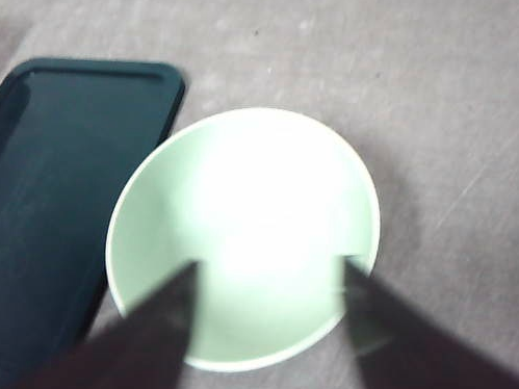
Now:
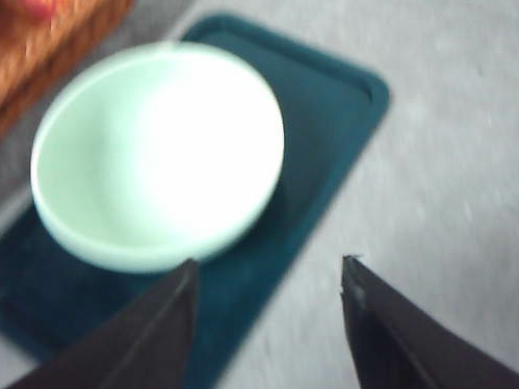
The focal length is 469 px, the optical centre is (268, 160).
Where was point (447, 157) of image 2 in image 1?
[239, 109]
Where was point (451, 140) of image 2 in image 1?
[241, 95]
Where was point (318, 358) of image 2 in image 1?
hidden
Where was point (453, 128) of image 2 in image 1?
[241, 84]
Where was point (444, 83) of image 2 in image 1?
[228, 52]
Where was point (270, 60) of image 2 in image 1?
[79, 84]
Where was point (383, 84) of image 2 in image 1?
[174, 69]
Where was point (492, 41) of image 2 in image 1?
[262, 6]
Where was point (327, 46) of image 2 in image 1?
[127, 56]
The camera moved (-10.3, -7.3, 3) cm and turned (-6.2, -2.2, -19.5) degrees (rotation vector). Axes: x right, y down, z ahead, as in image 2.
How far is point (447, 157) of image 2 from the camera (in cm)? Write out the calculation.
Match in image 1: (239, 109)
Lens distortion: small
Corrected for the turn = (239, 109) rotated by (6.2, 2.2, 19.5) degrees = (284, 54)
Parallax in x = 284 - 447 = -163 px
Pixels from centre = 284 - 268 = 16 px
Depth = (focal length * move right - pixels from centre * move ahead) / parallax = (469 * (-10.3) - 16 * 3) / (-163) = (-4830.7 - 48) / (-163) = -4878.7 / (-163) = 29.9 cm
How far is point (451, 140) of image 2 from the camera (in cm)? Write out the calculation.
Match in image 1: (241, 95)
Lens distortion: small
Corrected for the turn = (241, 95) rotated by (6.2, 2.2, 19.5) degrees = (291, 41)
Parallax in x = 291 - 451 = -160 px
Pixels from centre = 291 - 268 = 23 px
Depth = (focal length * move right - pixels from centre * move ahead) / parallax = (469 * (-10.3) - 23 * 3) / (-160) = (-4830.7 - 69) / (-160) = -4899.7 / (-160) = 30.6 cm
